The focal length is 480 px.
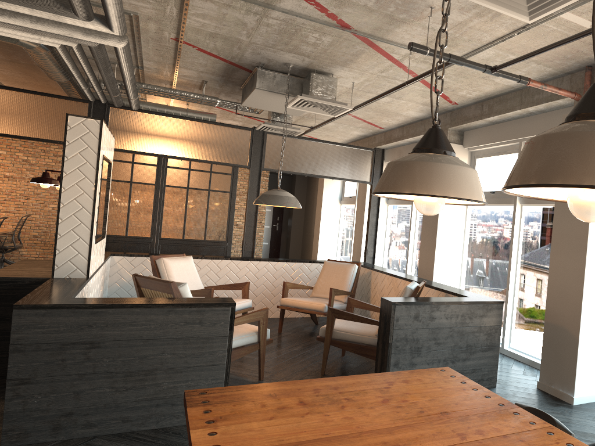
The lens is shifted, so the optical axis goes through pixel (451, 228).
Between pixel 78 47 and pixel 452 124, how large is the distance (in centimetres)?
411

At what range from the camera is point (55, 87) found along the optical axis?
24.2 ft

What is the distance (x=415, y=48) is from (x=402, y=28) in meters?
0.64

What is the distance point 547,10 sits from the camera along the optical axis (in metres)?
2.67

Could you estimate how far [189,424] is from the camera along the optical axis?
1519 mm

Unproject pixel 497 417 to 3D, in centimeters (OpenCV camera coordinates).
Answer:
(17, 70, 179)

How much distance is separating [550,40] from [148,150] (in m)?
5.63

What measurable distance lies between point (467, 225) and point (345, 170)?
246cm

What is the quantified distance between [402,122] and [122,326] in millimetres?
5400

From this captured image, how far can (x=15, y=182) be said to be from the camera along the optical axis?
375 inches

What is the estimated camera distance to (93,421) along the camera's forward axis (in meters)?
2.99

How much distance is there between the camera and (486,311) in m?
4.51

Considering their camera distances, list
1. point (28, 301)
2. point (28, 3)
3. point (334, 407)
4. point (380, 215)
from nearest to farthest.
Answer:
point (334, 407) < point (28, 301) < point (28, 3) < point (380, 215)

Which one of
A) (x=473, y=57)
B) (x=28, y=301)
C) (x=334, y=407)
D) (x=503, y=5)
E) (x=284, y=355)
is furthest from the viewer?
(x=284, y=355)

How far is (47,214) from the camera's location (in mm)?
9792

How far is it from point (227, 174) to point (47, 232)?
4862mm

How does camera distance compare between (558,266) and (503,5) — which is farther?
(558,266)

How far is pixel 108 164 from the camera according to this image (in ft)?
15.5

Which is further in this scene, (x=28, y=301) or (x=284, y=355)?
(x=284, y=355)

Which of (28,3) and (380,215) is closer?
(28,3)

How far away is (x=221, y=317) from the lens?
3335 mm

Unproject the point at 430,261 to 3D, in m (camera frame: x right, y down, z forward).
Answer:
(-0.28, 0.47, 6.81)

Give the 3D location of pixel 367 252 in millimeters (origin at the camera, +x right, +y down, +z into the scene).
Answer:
(-1435, 422, 8336)
